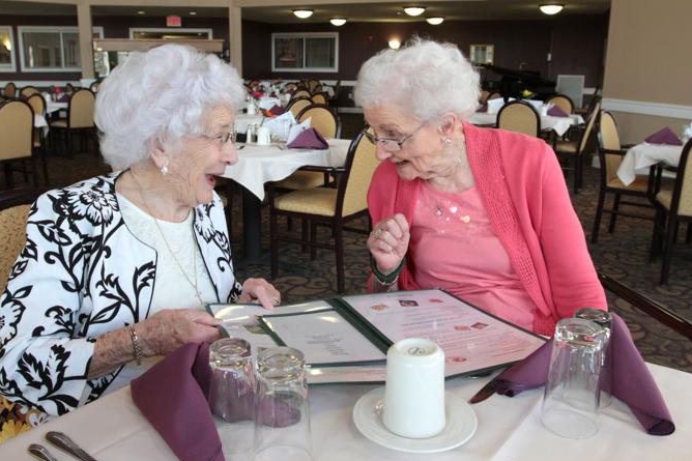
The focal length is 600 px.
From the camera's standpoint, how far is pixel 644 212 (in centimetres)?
577

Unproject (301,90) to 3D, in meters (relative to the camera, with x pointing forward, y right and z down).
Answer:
(10.24, -0.76, -2.40)

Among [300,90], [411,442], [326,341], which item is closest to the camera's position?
[411,442]

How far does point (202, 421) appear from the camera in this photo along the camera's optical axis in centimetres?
80

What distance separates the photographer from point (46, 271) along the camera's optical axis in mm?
1188

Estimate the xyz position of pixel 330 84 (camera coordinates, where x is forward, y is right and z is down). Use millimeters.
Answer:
(18018, -455, -4396)

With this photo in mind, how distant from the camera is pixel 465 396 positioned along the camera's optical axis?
0.96 m

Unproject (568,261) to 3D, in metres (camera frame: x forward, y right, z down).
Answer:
(1.53, 0.55, 0.08)

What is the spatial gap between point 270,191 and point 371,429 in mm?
3124

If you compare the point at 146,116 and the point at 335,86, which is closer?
the point at 146,116

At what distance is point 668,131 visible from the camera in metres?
4.62

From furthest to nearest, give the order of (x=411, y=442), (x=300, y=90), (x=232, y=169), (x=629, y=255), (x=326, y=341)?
1. (x=300, y=90)
2. (x=629, y=255)
3. (x=232, y=169)
4. (x=326, y=341)
5. (x=411, y=442)

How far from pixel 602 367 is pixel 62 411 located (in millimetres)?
998

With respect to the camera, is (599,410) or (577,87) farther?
(577,87)

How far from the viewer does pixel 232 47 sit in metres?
13.2

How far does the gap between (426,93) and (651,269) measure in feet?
10.7

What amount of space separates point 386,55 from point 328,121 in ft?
12.2

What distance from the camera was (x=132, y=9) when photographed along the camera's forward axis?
1372cm

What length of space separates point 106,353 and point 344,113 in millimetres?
17538

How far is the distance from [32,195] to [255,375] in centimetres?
92

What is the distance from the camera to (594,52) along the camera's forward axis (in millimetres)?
15339

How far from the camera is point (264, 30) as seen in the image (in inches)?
729
